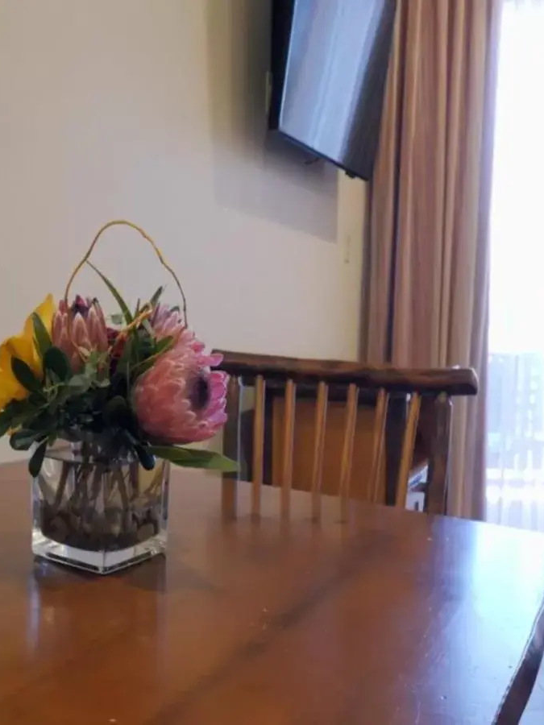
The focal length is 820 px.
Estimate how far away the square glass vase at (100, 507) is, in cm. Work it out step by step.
Opposite edges: (32, 507), (169, 507)
Physical size: about 12.6 cm
Size in pixels = 169 - 32 = 137 px
Depth = focal length * physical size / size in pixels = 820 * 12.6 / 137 = 75.4 cm
